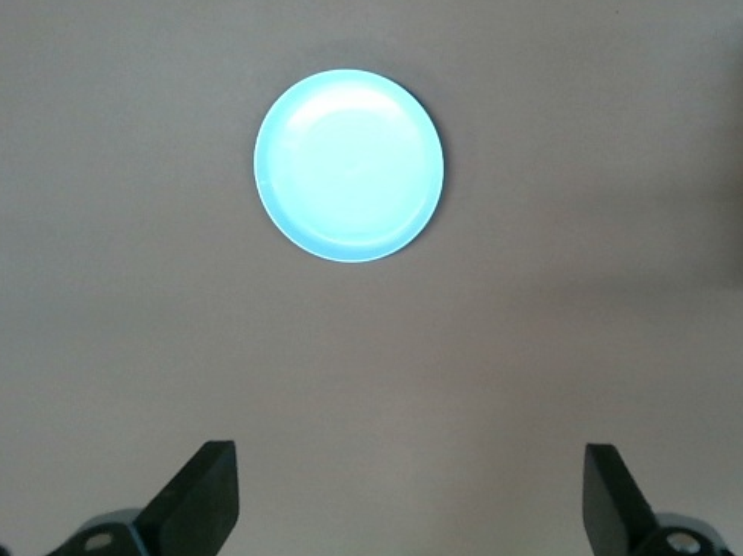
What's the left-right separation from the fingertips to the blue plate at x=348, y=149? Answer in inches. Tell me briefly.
Estimate: 3.4 in left.

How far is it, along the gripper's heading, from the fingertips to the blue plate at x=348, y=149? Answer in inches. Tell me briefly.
16.6 in forward.

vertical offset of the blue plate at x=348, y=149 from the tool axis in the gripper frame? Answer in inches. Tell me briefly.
5.0 in up in the wrist view.

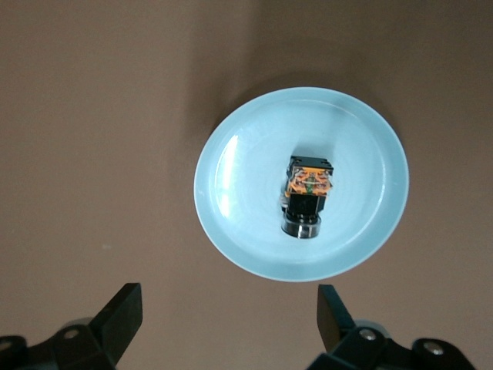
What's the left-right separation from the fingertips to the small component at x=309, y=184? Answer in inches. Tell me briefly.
Estimate: 2.3 in right.

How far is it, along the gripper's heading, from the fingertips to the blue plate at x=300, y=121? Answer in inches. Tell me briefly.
3.6 in forward.

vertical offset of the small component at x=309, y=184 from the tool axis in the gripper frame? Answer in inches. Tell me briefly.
2.3 in up in the wrist view.

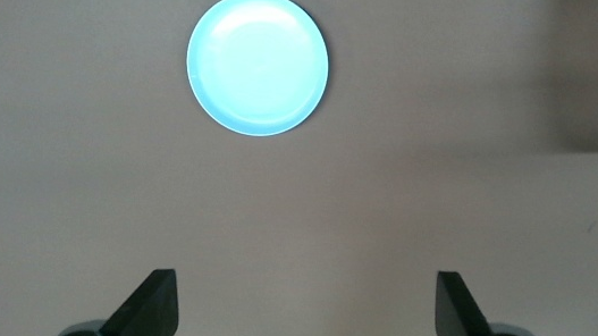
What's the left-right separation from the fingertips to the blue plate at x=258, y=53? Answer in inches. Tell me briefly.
Estimate: 3.5 in left.

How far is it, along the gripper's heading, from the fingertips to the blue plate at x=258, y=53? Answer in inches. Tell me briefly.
16.6 in forward.

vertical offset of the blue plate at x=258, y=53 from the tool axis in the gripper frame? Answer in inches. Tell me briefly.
4.9 in up in the wrist view.

